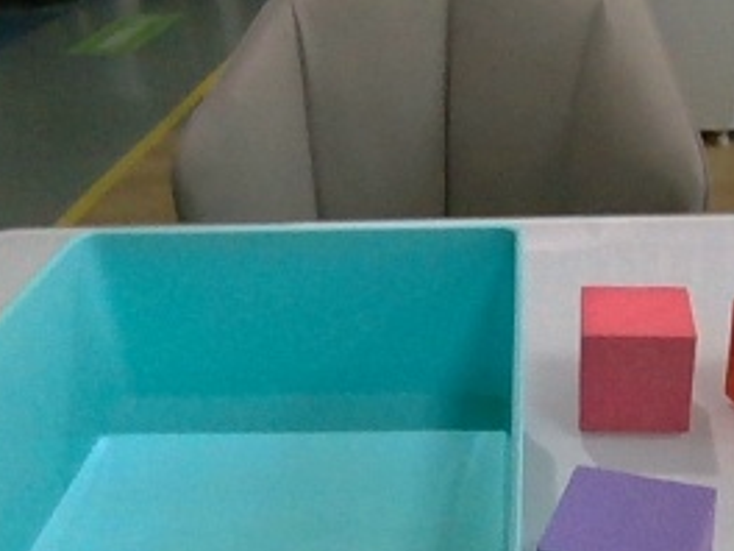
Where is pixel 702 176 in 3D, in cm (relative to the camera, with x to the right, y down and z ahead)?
(28.5, -8.4, 93.2)

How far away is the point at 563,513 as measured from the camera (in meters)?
0.413

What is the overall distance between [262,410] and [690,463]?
0.780 feet

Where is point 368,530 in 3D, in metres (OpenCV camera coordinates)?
(0.001, 0.122, 0.526)

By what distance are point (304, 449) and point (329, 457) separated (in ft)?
0.056

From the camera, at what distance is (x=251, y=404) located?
635mm

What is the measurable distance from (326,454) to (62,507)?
0.134 metres

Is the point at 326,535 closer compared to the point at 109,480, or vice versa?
the point at 326,535

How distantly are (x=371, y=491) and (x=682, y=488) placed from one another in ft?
0.598

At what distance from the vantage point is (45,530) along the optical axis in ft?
1.784

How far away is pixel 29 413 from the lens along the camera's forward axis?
542mm

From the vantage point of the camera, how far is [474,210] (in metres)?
1.123

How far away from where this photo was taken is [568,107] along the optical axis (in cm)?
104.8

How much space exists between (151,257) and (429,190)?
0.572 metres

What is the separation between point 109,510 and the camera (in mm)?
558

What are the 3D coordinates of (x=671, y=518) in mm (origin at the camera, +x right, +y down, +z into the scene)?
(115, 92, 403)

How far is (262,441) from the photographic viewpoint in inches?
23.72

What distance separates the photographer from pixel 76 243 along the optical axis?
0.608 metres

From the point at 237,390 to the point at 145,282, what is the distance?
79 millimetres
